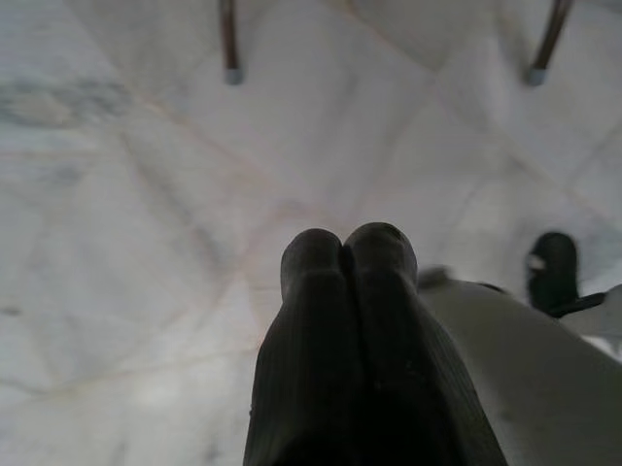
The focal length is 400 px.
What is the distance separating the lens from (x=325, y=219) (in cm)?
63.1

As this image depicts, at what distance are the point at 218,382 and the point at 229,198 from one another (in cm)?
30.2

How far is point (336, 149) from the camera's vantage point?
2.042ft

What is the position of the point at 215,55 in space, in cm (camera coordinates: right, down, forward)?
(-15.6, -27.6, 62.6)

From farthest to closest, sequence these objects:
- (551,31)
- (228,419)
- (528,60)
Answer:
(228,419)
(528,60)
(551,31)

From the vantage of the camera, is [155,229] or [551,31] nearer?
[551,31]

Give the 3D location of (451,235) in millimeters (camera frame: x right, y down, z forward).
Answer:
(207, 3, 620)

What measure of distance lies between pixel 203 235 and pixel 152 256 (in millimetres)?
93

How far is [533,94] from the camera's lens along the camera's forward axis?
0.599 metres

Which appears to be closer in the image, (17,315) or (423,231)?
(423,231)

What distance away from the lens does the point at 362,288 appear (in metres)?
0.070

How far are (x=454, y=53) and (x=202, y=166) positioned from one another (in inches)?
16.55

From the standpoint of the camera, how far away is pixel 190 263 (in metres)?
0.648

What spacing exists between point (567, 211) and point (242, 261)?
500 mm

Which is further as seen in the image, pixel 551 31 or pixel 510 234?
pixel 510 234

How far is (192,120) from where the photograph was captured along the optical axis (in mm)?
632

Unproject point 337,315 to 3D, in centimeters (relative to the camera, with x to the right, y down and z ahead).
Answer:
(0.3, 1.3, 6.5)

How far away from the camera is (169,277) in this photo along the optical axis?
65.3 cm

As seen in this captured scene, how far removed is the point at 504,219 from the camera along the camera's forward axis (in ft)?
2.012

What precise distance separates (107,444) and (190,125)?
1.831 feet

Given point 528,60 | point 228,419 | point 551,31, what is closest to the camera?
point 551,31

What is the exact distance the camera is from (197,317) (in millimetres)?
656

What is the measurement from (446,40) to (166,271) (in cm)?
56.3
